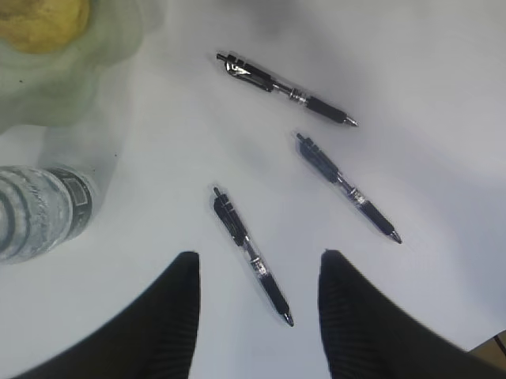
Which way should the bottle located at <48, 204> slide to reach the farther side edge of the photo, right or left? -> Right.
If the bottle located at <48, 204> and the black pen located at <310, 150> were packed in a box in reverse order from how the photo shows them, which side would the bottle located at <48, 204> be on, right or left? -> Right.
